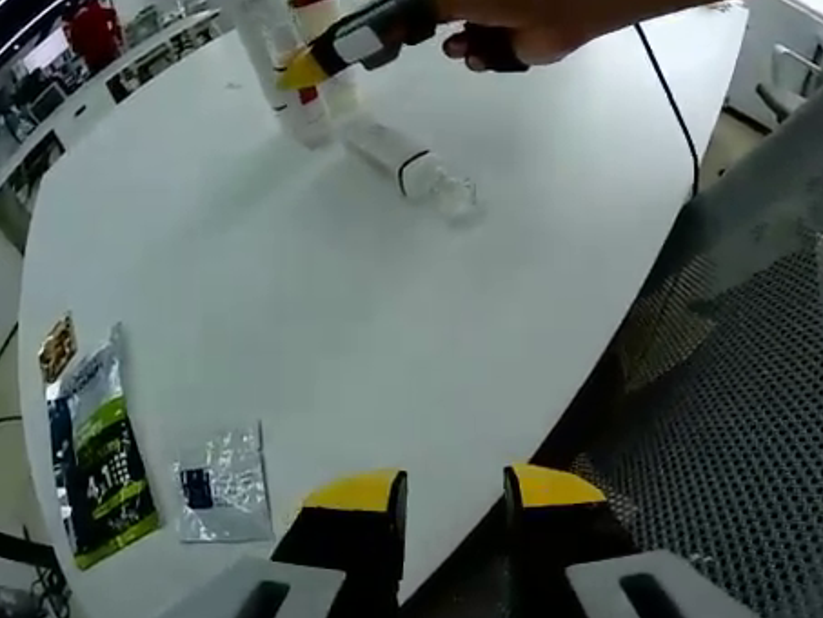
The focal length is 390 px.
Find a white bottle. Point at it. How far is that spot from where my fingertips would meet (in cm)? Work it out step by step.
Where the fingertips would meet: at (443, 443), depth ≈ 12.4 cm
White bottle: at (418, 171), depth ≈ 23.4 cm
Ahead = object depth - fingertip depth = 23.4 - 12.4 = 11.0 cm
Right of the fingertips ≈ -1.8 cm
Down from the fingertips ≈ -12.8 cm
Distance = sqrt(ahead^2 + right^2 + down^2) = sqrt(11.0^2 + (-1.8)^2 + (-12.8)^2) = 17.0 cm
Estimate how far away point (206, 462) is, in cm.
16.0
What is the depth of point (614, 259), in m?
0.213
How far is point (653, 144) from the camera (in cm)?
27.6
